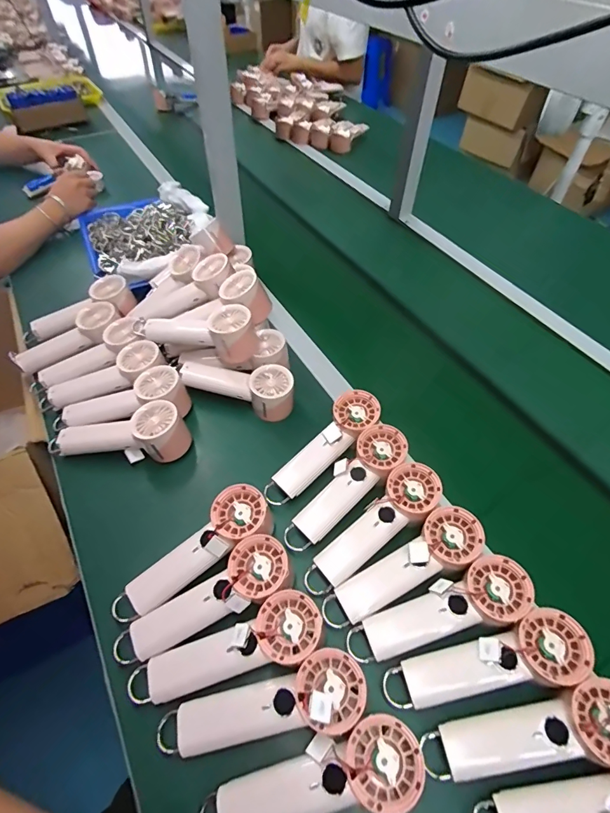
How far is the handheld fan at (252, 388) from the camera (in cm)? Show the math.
Opposite edges: (181, 380), (294, 383)
Physical size ≈ 16.9 cm
Size in the image = √((294 − 181)² + (383 − 380)²) = 113 px
Focal length ≈ 410 px
Depth = focal length × physical size ÷ size in the image = 410 × 16.9 ÷ 113 = 61.3 cm
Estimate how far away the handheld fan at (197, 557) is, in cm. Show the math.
Opposite edges: (111, 605), (266, 501)
Physical size ≈ 21.1 cm
Size in the image = √((266 − 111)² + (605 − 501)²) = 187 px
Depth = focal length × physical size ÷ size in the image = 410 × 21.1 ÷ 187 = 46.3 cm
